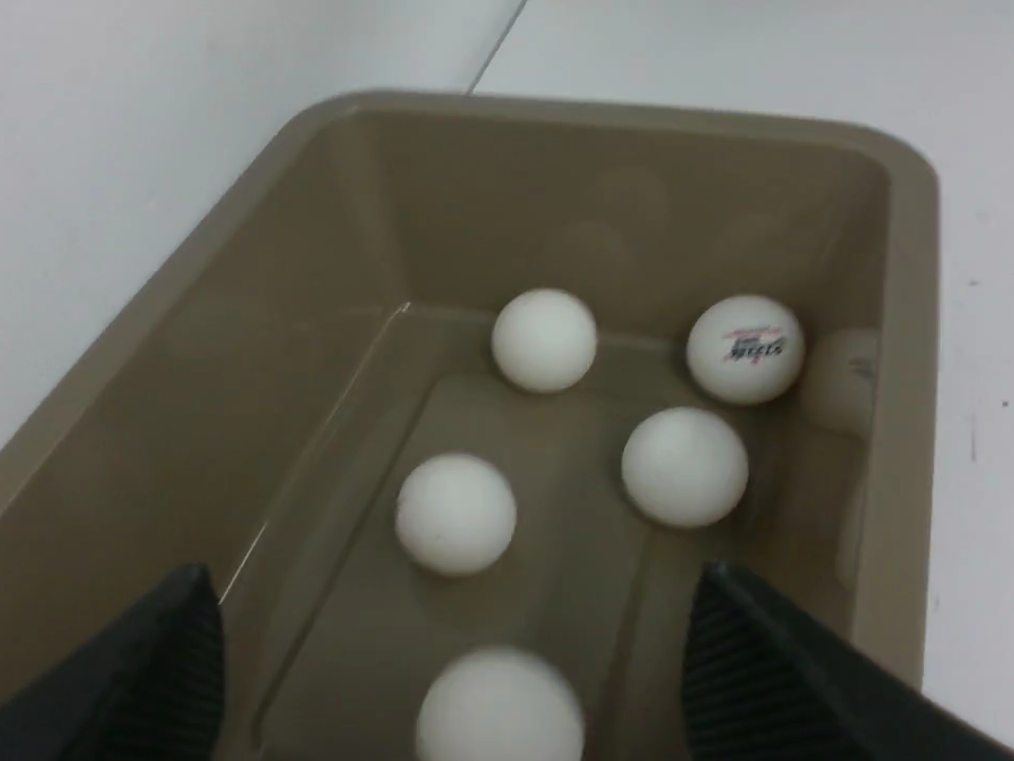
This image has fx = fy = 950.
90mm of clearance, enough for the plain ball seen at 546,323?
yes

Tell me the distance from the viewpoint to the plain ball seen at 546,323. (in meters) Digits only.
0.35

